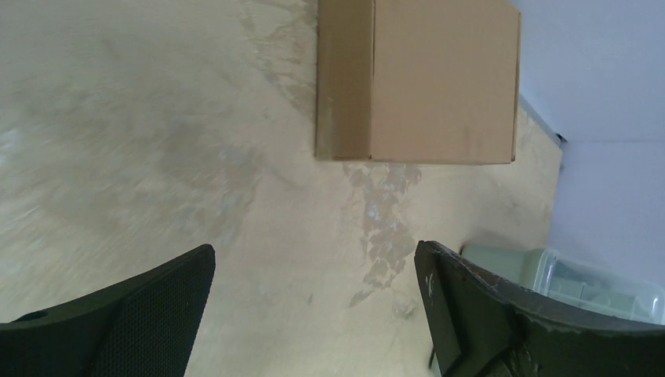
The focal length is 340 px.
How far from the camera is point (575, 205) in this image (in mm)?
754

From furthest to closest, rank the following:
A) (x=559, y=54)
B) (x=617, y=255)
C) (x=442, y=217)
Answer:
(x=617, y=255) > (x=559, y=54) > (x=442, y=217)

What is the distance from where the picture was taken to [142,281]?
9.7cm

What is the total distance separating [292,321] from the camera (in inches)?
11.64

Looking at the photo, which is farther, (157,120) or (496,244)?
(496,244)

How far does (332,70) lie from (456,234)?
30.5 cm

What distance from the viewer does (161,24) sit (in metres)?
0.21

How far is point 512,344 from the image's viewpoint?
0.260 feet

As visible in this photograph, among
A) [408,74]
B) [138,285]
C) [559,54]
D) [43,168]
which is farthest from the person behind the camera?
[559,54]

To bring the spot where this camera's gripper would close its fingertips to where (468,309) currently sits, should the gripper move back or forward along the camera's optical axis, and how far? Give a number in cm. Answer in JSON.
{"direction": "back", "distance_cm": 4.4}

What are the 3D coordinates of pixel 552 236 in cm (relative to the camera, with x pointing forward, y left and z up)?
(76.4, -49.1, -10.2)

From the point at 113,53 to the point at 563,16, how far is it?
1.552ft

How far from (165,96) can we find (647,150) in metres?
0.88

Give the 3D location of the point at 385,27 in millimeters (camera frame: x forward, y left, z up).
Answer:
(245, -35, 120)

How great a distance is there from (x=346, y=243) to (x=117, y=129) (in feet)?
0.69

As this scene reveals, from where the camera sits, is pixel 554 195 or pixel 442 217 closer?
pixel 442 217

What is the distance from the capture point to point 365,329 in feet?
1.19

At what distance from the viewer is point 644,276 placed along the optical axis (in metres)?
0.65

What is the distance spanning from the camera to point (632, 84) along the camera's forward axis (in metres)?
0.51

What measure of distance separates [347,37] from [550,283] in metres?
0.34

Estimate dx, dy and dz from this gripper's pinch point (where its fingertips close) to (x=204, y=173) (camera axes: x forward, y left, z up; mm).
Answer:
(84, 85, 36)

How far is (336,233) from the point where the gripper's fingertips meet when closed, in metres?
0.17

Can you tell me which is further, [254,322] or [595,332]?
[254,322]

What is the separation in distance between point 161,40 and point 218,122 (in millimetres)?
59

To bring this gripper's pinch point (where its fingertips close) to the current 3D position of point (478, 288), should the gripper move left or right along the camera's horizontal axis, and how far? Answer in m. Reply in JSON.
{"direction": "right", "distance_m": 0.049}

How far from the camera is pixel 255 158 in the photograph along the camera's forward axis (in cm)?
25.7

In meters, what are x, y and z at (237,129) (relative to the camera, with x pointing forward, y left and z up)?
(0.245, 0.073, 0.045)
